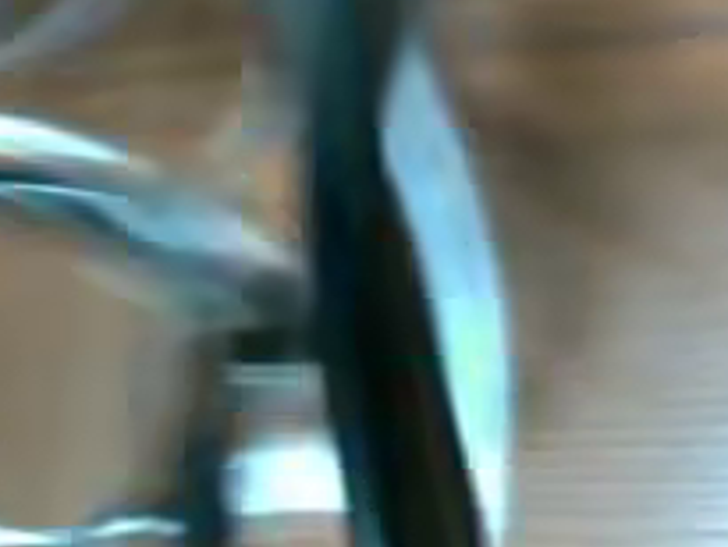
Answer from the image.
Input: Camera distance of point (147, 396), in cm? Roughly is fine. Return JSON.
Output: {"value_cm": 32}
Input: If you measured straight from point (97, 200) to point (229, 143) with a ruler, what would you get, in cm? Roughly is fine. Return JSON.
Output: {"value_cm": 5}
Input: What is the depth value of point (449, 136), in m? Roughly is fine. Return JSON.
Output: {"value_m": 0.25}
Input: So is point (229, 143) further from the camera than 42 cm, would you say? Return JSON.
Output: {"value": false}
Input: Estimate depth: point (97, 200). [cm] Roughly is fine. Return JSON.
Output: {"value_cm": 32}
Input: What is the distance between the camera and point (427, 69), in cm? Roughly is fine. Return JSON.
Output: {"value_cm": 25}
